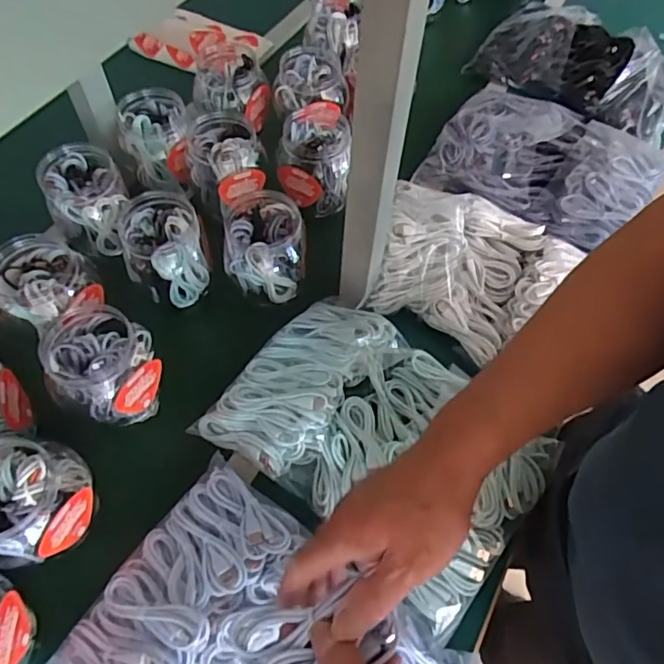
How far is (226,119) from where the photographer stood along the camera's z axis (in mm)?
747

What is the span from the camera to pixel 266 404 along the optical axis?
611 millimetres

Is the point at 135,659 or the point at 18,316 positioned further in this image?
the point at 18,316

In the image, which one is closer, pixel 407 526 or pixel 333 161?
pixel 407 526

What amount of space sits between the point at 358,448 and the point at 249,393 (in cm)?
14.3

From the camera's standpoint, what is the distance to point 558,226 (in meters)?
0.790

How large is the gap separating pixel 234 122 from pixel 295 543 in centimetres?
56.5

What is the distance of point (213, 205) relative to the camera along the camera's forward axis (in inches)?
32.18

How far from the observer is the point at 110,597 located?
519 millimetres

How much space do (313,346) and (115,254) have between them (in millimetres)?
335

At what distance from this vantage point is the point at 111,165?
2.296 ft

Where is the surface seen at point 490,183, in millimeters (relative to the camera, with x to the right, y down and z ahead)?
(249, -234, 831)

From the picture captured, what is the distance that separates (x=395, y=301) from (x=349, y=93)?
1.170ft

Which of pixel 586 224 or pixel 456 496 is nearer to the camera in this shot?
pixel 456 496

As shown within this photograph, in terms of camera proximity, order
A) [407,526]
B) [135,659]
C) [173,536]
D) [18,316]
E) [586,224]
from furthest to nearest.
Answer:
[586,224], [18,316], [173,536], [135,659], [407,526]

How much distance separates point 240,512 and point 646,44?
1.011 m

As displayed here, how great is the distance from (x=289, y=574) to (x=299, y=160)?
53.4 cm

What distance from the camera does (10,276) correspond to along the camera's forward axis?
2.059 feet

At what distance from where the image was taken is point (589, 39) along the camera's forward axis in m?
1.003

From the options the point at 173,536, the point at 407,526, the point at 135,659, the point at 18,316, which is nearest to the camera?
the point at 407,526

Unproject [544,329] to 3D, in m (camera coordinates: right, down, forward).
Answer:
(0.142, -0.002, 0.354)

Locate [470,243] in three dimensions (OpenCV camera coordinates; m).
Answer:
(0.199, -0.128, 0.761)

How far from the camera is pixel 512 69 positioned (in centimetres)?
95.7
